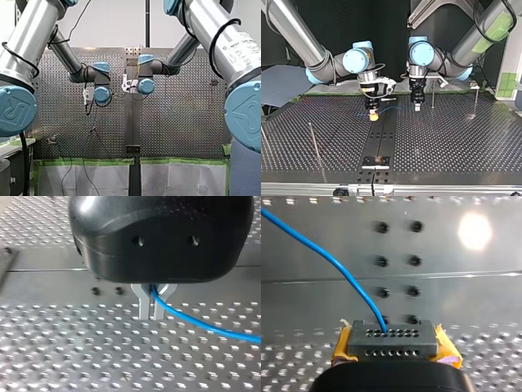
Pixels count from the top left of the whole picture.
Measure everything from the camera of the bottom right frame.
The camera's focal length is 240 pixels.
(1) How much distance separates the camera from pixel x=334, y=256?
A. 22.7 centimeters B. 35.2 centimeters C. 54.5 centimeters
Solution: A
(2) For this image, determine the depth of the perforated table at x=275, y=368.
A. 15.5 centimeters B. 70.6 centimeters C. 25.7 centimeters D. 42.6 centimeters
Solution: C
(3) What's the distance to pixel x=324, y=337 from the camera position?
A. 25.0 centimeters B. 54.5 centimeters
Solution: A
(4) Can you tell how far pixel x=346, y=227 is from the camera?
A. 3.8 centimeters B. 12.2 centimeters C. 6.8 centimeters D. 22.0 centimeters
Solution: D
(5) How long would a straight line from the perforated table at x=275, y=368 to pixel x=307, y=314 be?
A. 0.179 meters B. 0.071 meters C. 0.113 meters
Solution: B
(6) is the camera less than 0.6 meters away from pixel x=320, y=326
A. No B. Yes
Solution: B
